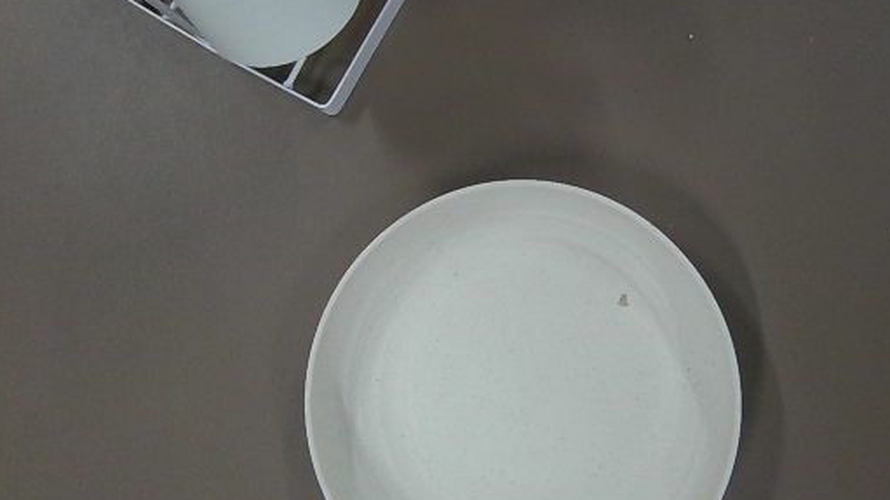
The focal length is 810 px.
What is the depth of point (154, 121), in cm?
42.9
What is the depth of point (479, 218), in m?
0.393
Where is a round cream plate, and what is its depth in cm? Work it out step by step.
Position in the image: (525, 378)
Edge pixels: (307, 404), (741, 404)
Apparent size = 741 - 307 = 434 px
True size ~ 19.7 cm
Depth = focal length * true size / apparent size = 810 * 19.7 / 434 = 36.8 cm
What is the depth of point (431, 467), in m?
0.388
